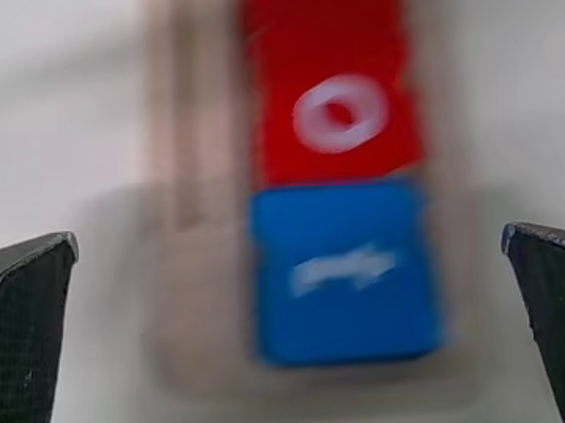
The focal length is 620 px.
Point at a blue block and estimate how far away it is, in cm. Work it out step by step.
Pixel: (347, 290)
Edge pixels: (338, 186), (352, 361)
Span in pixels = sqrt((352 - 338)**2 + (361 - 186)**2) = 176 px
Physical span ~ 3.1 cm
Depth = focal length * physical span / span in pixels = 620 * 3.1 / 176 = 10.9 cm
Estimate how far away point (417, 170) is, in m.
0.11
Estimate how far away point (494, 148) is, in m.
0.13
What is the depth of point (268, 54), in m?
0.12
